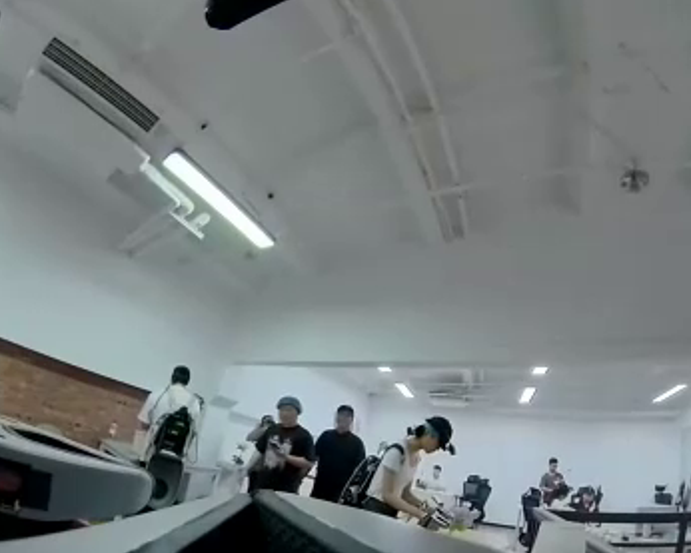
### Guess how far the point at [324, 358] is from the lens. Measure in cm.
326.1 cm

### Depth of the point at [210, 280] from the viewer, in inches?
154.4 in

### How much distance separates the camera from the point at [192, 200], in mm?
2774 mm

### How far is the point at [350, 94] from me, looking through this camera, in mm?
2227 mm

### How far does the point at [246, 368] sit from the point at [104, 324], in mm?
2257 mm

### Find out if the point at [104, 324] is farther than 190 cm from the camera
Yes

